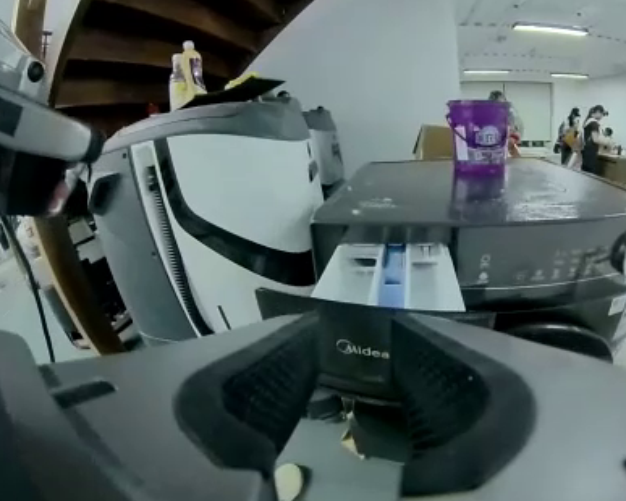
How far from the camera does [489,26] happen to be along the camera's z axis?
90.29 inches

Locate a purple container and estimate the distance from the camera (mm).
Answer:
(477, 143), 451 mm

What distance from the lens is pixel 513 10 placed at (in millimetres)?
1663

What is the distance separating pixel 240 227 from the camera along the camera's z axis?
577mm

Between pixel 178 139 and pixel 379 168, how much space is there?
53.0 centimetres

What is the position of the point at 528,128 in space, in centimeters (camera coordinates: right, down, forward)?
(504.9, -270.8, 388.3)

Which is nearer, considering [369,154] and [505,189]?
[505,189]

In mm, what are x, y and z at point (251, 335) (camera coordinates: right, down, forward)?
(-23, 32, 92)

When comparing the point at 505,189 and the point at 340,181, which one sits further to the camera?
the point at 340,181

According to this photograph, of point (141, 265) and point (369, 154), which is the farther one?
point (369, 154)

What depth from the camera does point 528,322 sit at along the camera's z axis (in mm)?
276

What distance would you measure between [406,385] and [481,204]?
0.321m

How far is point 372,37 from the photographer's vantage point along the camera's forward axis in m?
1.228

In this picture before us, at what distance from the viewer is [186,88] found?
0.635 m

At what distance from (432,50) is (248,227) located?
67.81 inches

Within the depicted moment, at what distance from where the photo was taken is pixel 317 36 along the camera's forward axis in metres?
1.304

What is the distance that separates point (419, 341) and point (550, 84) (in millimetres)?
7329

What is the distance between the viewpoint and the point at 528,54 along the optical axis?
2866 mm
